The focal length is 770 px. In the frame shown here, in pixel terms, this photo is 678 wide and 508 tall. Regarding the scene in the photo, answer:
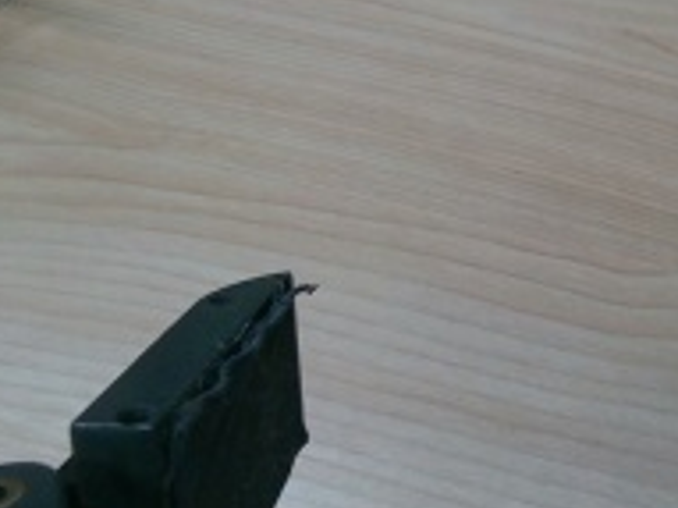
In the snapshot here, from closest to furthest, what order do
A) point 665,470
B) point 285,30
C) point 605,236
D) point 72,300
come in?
point 665,470 < point 605,236 < point 72,300 < point 285,30

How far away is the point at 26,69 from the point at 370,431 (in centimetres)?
18.7

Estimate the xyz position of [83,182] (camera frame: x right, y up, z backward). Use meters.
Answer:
(-0.072, 0.021, -0.246)

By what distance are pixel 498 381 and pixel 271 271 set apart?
0.069 meters

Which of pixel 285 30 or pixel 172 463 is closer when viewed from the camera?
pixel 172 463

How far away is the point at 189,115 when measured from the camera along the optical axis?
0.842 ft

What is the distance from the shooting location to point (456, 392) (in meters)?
0.177

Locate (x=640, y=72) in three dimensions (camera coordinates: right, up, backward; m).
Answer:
(0.095, 0.057, -0.231)

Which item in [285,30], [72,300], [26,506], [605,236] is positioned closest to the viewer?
[26,506]

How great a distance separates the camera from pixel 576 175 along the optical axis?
210 millimetres

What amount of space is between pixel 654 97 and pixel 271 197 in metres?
0.118

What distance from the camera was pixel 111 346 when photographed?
20.6cm

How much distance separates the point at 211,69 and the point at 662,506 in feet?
0.645

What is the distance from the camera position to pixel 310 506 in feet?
0.551

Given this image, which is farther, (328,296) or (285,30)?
(285,30)

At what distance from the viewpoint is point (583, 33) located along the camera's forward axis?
248mm

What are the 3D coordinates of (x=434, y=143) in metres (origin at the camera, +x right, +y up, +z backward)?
(0.029, 0.032, -0.228)

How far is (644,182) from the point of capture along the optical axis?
0.203 meters

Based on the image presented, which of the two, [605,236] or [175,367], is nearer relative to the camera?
[175,367]

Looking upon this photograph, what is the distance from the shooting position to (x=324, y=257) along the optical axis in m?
0.210

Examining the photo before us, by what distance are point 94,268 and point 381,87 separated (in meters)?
0.100

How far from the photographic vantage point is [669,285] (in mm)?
181

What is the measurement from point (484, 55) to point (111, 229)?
0.125 m
